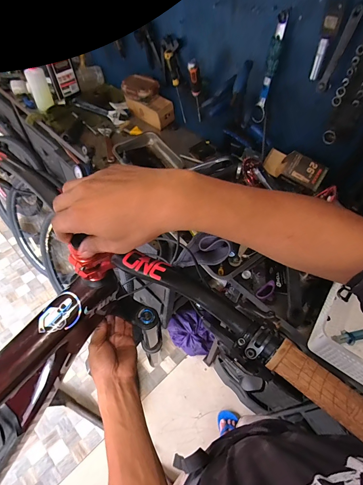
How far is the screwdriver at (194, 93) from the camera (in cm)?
93.3
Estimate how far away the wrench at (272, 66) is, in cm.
74.9
